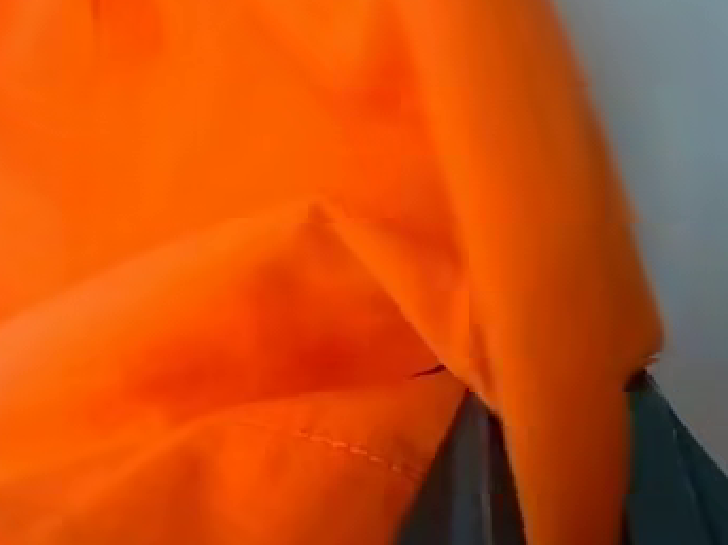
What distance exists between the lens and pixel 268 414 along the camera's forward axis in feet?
0.305

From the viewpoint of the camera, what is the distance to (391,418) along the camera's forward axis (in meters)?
0.094

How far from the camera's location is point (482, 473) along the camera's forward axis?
0.069 metres

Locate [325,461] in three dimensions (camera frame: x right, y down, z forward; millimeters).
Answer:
(-4, 20, 90)

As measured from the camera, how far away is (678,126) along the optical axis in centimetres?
17.7

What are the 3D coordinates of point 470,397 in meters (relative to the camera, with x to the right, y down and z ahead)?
(0.010, 0.011, 0.076)

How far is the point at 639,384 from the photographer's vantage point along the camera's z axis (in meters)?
0.074

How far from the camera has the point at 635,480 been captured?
6.8 cm

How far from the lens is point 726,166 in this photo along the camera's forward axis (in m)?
0.170

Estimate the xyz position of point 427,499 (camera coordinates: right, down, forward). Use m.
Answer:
(0.005, 0.019, 0.069)

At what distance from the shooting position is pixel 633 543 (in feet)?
0.208

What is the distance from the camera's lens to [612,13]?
0.190 metres
